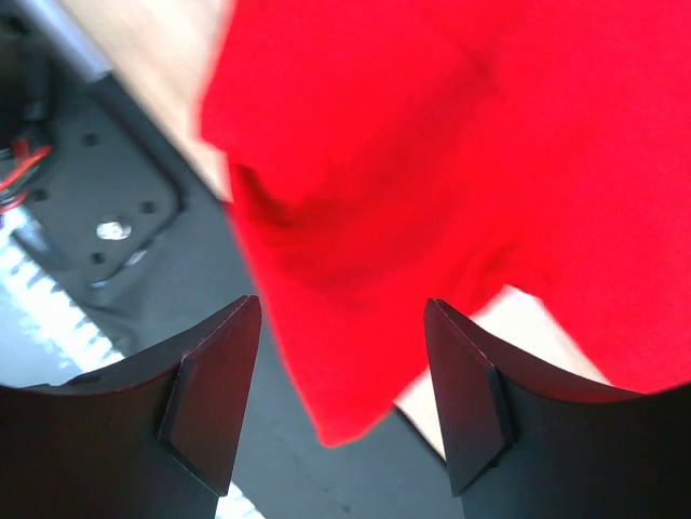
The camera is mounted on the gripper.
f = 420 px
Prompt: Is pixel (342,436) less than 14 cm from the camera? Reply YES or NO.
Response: NO

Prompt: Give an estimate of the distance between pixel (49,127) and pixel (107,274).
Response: approximately 7.3 cm

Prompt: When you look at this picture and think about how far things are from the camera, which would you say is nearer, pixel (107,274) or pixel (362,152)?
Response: pixel (362,152)

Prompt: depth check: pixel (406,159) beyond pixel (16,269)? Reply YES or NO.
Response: NO

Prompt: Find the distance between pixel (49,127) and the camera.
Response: approximately 19.4 cm

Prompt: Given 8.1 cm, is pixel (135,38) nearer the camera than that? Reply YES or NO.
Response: NO

